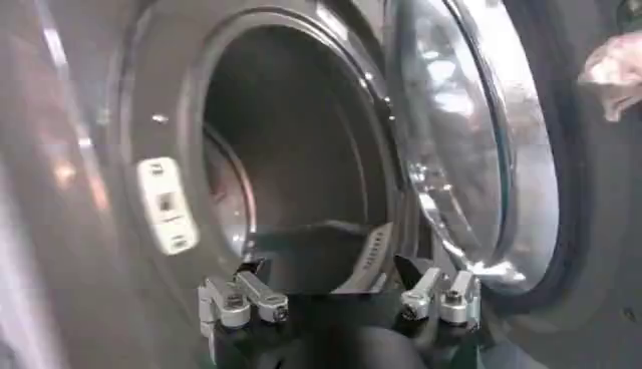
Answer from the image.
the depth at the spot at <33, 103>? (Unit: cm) 23.0cm
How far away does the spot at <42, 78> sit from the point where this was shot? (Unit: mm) 234mm
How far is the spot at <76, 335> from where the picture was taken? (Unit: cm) 23.6cm
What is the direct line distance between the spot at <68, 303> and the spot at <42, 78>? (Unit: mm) 162mm
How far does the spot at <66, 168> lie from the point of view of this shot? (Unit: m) 0.243m
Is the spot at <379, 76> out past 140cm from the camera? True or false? false
